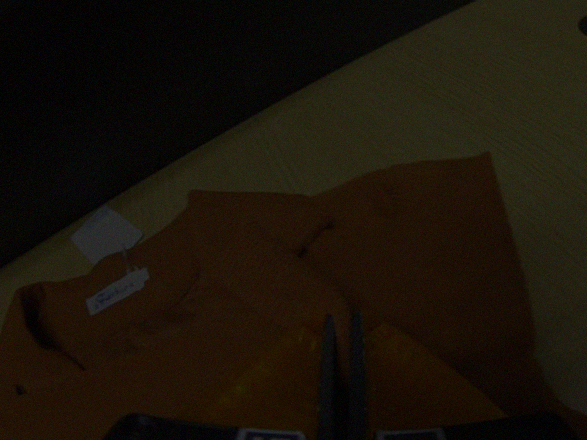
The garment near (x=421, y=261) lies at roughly 180 mm from the camera.
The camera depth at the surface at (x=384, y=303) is 173 mm.
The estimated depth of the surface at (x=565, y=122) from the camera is 198 mm.
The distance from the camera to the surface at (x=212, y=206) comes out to 249 mm.
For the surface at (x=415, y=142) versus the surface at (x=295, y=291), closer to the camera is the surface at (x=295, y=291).
